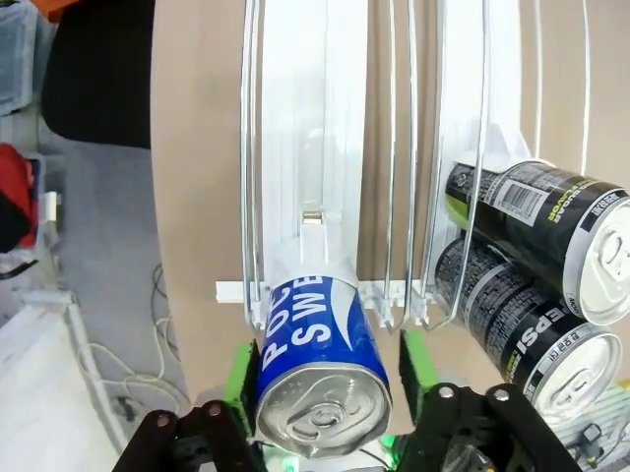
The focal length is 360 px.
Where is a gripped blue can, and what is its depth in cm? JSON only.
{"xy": [325, 398], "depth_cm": 11.2}
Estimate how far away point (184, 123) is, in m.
0.212
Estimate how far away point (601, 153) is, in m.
0.235
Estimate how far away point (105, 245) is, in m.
1.151
